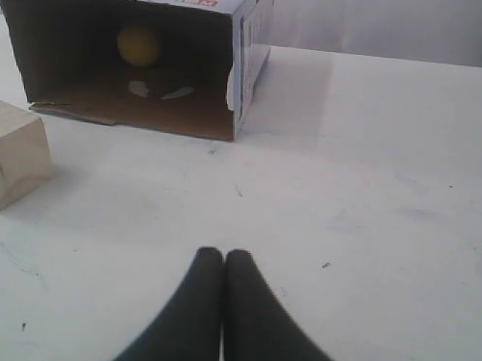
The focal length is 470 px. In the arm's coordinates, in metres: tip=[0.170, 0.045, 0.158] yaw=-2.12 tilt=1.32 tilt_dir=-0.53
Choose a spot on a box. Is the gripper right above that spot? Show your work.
Box: at (209, 5)
Spot straight below the gripper: below the picture
Error right in the picture ≈ -0.014 m
Error up in the picture ≈ 0.354 m
Picture right, in the arm's axes = (cos(yaw), sin(yaw)) = (cos(-2.12), sin(-2.12)) = (-0.522, -0.853)
Picture up, in the arm's axes = (-sin(yaw), cos(yaw)) = (0.853, -0.522)
Move = error right × picture right + error up × picture up = -0.014 × (-0.522, -0.853) + 0.354 × (0.853, -0.522) = (0.309, -0.173) m
Goal = tip + move = (0.170, 0.045) + (0.309, -0.173) = (0.479, -0.128) m
Length of the move = √(0.309² + (-0.173)²) = 0.354 m
Lined up (within 0.02 m)? 0.354 ≥ 0.02, so no
